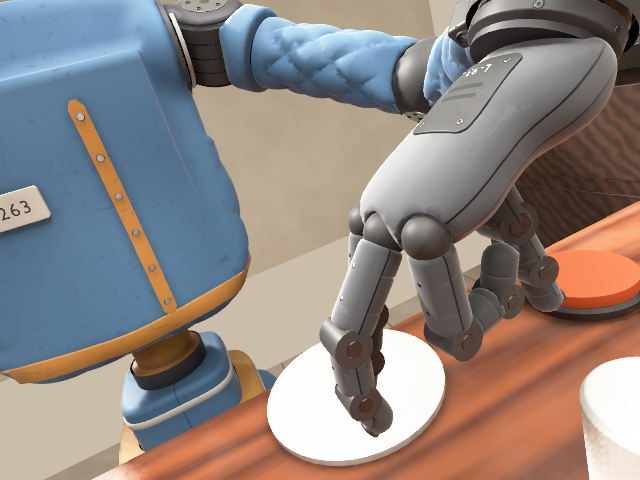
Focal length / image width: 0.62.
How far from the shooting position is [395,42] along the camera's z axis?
0.456m

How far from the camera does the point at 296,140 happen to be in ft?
9.076

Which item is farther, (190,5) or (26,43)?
(190,5)

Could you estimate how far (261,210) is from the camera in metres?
2.781

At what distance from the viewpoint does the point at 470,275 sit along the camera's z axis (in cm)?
200.7

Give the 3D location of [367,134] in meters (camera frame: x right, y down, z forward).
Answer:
(0.349, -0.776, 2.949)

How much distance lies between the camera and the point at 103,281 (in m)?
0.514

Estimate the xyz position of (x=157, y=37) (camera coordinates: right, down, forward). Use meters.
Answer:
(-0.203, -0.253, 0.501)

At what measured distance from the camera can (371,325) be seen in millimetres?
165

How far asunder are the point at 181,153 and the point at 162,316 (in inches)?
8.85

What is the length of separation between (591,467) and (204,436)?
0.330 meters

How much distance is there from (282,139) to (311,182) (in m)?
0.363

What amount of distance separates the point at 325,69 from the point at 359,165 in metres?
2.542

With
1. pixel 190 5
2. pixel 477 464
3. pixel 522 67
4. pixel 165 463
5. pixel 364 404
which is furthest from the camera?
pixel 190 5

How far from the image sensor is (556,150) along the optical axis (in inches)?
46.67

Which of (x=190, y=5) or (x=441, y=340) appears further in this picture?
(x=190, y=5)

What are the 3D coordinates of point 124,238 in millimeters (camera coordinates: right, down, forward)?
(-253, -2, 518)

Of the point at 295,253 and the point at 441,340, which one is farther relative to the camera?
the point at 295,253

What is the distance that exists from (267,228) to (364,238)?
8.814 ft

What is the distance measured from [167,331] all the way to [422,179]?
0.503 metres

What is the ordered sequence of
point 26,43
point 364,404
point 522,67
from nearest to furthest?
point 522,67 → point 364,404 → point 26,43

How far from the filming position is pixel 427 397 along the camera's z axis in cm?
35.4

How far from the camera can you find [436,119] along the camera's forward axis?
165mm
